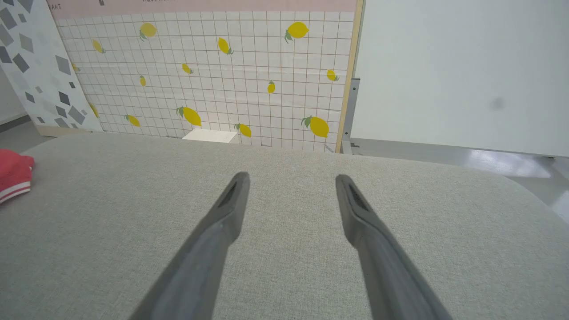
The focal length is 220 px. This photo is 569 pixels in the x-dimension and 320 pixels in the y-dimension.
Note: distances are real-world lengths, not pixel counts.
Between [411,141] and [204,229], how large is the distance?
3.973ft

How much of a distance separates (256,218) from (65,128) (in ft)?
5.114

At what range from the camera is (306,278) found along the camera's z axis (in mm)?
224

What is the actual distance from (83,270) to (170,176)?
165 millimetres

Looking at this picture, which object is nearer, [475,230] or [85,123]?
[475,230]

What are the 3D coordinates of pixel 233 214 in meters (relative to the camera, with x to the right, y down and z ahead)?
(-0.021, 0.022, 0.089)

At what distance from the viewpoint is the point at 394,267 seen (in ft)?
0.204

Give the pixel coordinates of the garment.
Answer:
(13,173)

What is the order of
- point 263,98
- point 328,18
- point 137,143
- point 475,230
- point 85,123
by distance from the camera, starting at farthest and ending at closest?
point 85,123, point 263,98, point 328,18, point 137,143, point 475,230

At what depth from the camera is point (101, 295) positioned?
0.681ft

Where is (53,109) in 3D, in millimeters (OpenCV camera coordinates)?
(-1271, -274, 1148)

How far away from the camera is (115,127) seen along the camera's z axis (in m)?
1.133

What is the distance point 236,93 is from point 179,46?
27.9 cm

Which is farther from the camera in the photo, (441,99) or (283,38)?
(441,99)

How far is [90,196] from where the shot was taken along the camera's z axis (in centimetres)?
31.8

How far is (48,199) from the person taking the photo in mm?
314

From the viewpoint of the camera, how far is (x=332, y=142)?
95.8cm

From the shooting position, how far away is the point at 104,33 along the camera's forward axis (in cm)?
88.1
